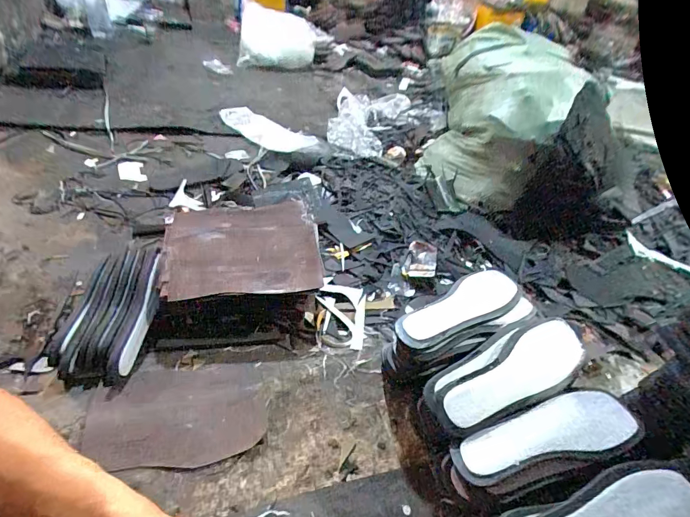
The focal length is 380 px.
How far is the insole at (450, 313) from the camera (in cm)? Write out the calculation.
Endpoints: (396, 333), (514, 282)
Physical size ≈ 20.0 cm
Apparent size = √((514 − 396)² + (333 − 282)²) = 129 px
Distance = focal length × physical size / apparent size = 380 × 20.0 / 129 = 58.9 cm
